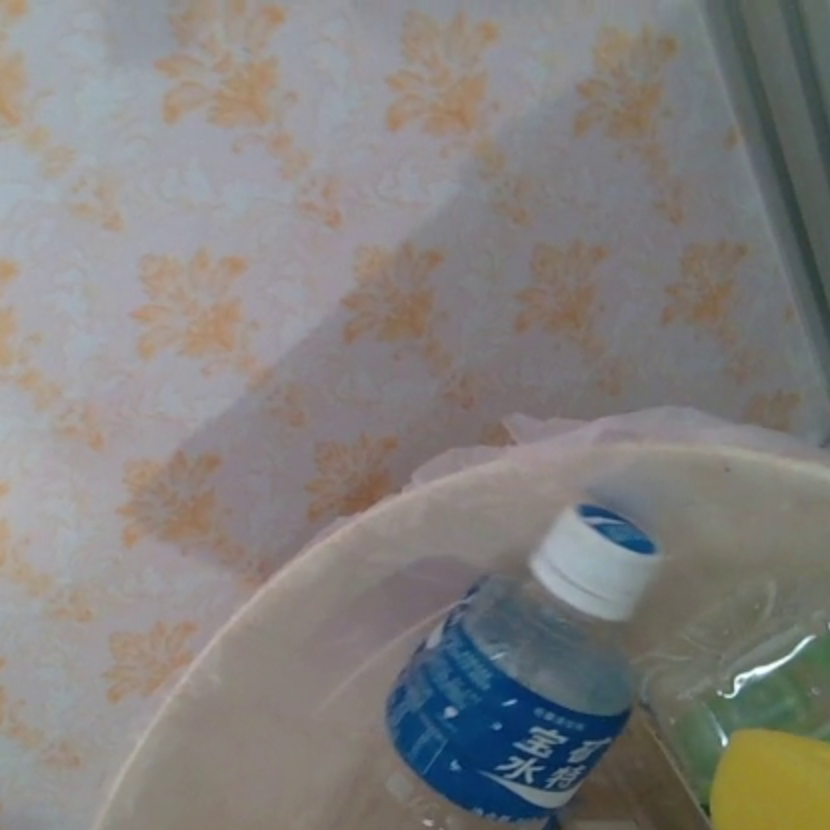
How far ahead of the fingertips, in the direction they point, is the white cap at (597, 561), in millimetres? 115mm
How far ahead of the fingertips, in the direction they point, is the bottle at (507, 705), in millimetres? 97mm
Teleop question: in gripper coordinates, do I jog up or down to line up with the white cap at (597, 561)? Down
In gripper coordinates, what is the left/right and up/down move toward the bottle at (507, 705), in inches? Right 2.0in and down 3.1in
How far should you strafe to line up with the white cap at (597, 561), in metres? Right 0.075m
